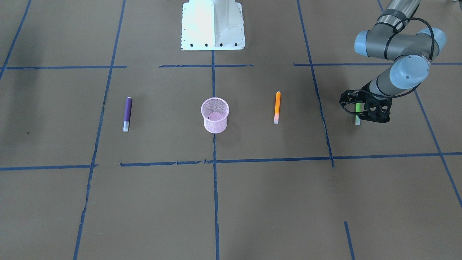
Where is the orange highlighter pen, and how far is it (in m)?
(277, 107), 0.921 m
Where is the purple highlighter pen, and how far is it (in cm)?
(129, 103), 89.9 cm
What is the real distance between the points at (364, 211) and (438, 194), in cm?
26.8
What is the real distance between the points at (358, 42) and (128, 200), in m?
0.868
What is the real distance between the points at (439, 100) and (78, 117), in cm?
136.2
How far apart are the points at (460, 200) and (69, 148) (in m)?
1.302
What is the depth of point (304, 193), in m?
0.806
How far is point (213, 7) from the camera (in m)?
0.914
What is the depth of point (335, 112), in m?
0.928
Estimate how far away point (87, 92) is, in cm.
92.3
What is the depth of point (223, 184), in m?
0.804
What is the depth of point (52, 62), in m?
0.969
